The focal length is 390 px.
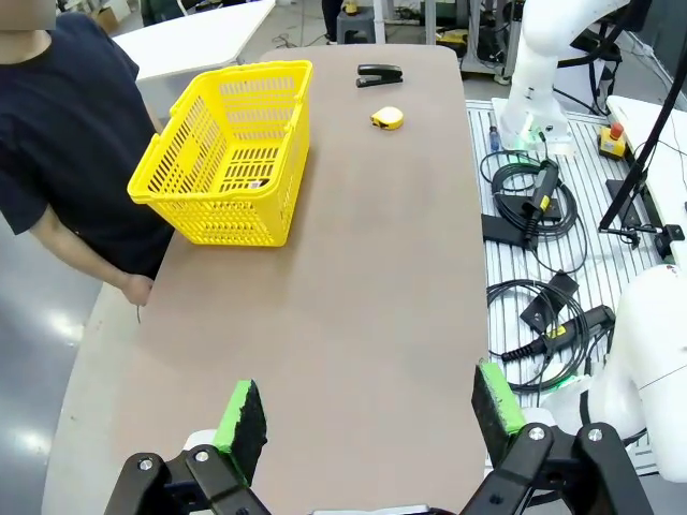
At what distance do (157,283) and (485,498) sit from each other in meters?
0.718

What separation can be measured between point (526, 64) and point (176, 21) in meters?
1.539

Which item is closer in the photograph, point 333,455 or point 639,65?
point 333,455

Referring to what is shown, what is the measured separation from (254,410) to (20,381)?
7.796ft

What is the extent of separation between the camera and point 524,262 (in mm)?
782

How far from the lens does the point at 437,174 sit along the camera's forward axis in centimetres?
74.5

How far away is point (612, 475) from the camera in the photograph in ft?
0.223

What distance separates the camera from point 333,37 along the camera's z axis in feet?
8.756

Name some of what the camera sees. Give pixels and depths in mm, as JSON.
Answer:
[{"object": "basket", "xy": [232, 151], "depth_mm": 832}, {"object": "control box", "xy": [531, 215], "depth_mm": 804}]

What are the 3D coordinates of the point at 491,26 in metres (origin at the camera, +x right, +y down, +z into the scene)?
(1.107, -1.728, 2.366)

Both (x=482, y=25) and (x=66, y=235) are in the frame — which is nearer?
(x=66, y=235)

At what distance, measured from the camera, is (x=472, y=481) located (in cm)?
45.3

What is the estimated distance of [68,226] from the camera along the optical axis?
0.690 m

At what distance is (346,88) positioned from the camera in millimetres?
935

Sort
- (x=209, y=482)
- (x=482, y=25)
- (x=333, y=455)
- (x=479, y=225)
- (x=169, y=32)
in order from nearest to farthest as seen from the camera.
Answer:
1. (x=209, y=482)
2. (x=333, y=455)
3. (x=479, y=225)
4. (x=169, y=32)
5. (x=482, y=25)

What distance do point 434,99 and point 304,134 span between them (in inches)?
14.59

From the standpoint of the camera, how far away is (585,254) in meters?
0.769

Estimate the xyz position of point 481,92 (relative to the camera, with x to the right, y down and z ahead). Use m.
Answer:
(0.913, -1.089, 2.267)
